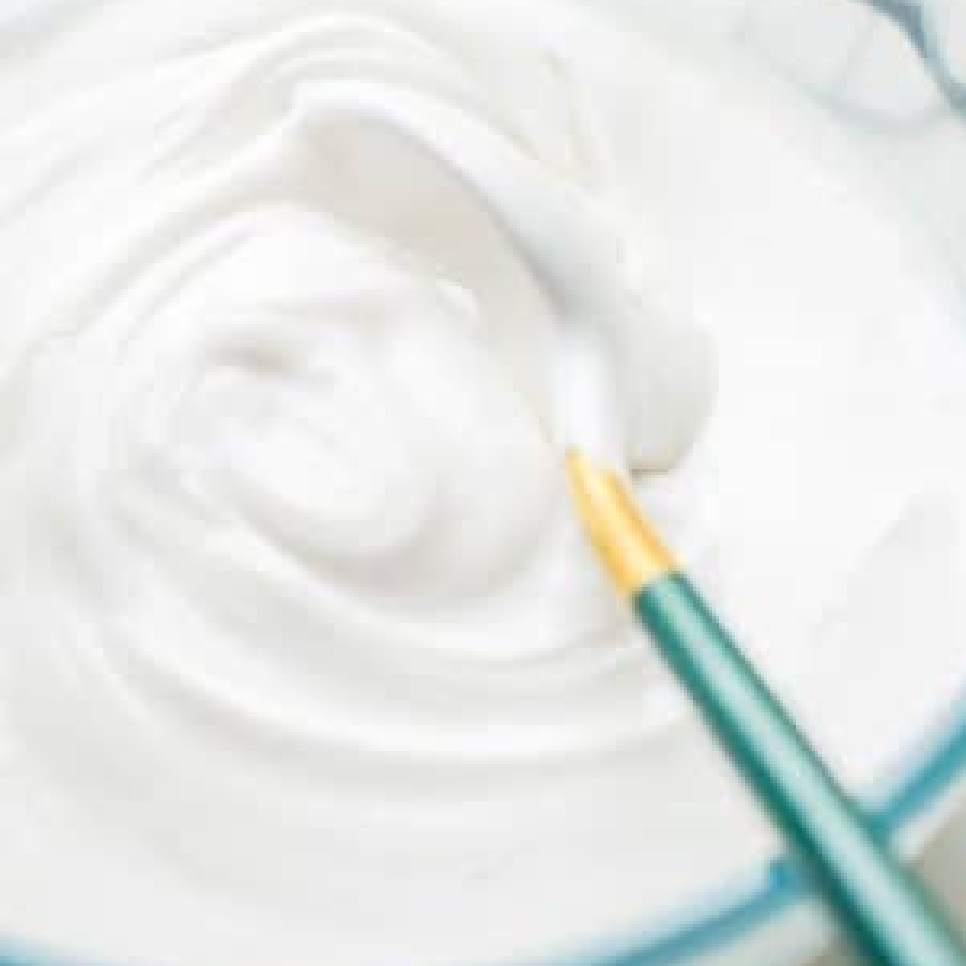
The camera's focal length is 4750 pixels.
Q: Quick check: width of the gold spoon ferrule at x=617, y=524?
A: Approx. 0.5 cm.
